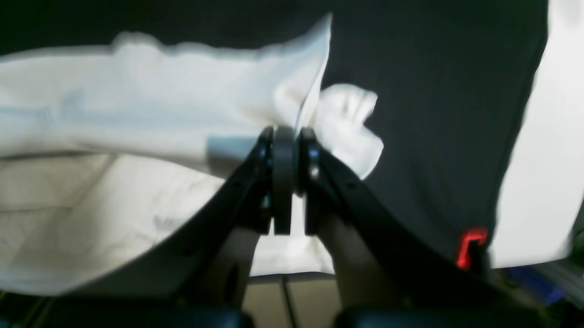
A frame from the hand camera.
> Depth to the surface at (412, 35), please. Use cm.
24.0 cm
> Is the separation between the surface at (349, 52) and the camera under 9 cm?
no
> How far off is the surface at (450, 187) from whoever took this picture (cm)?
30.3 cm
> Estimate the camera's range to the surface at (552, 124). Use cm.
30.8 cm
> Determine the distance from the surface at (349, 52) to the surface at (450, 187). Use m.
0.205 m
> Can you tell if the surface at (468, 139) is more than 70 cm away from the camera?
no
